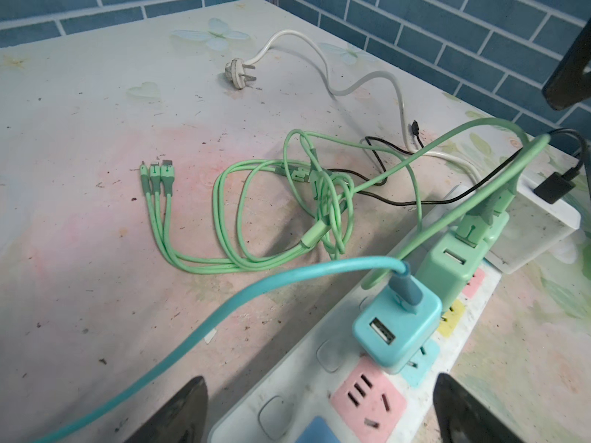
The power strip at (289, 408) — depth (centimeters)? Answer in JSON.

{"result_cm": 13.0}

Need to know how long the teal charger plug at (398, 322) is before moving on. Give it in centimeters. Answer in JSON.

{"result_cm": 4.1}

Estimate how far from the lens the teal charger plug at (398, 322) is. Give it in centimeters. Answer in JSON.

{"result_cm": 11.7}

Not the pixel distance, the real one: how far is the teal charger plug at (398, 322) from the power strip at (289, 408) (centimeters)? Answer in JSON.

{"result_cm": 7.1}

